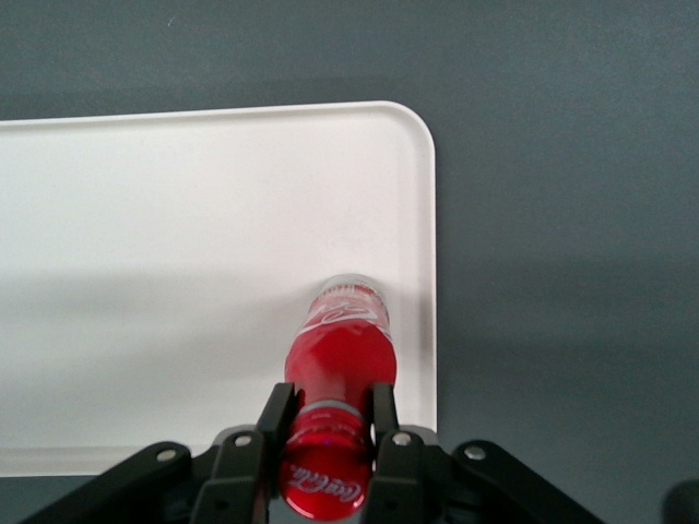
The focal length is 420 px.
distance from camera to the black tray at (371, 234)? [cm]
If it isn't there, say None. None
Give the depth of the pale pinkish-beige tray at (164, 218) relative to the camera. [cm]
If it isn't there, say None. 30
What's the z-distance of the point at (639, 115) from the camera? [cm] 28
Compare the depth of the point at (149, 186) and the coke bottle; which is closer to the camera? If it isn't there, say None. coke bottle
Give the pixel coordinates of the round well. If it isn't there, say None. None
